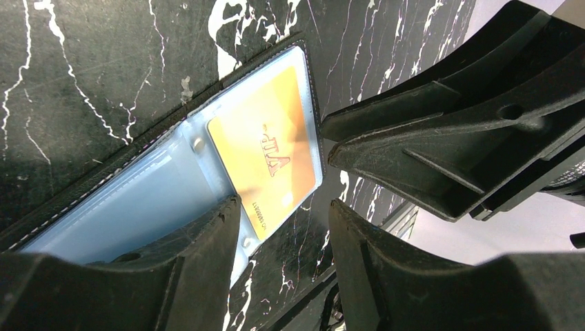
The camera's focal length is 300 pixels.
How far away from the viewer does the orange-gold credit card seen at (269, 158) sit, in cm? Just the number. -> 15.1
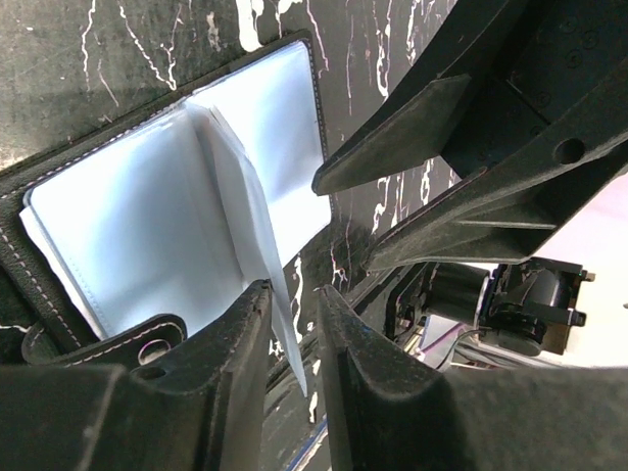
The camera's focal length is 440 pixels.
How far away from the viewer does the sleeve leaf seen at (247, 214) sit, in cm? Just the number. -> 17.1
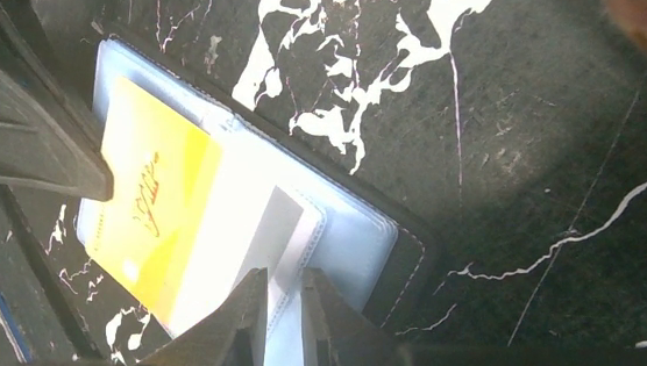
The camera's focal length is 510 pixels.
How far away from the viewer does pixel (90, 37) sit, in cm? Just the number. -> 21.5
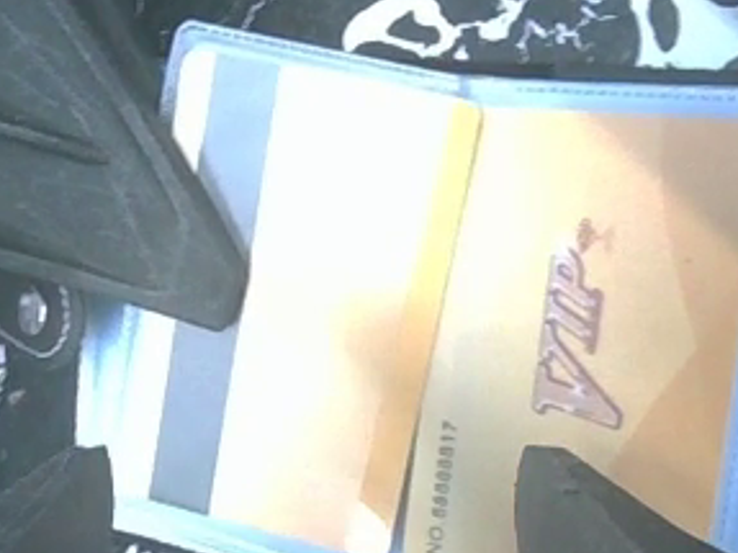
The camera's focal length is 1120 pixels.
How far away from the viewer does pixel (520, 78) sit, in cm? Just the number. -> 19.8
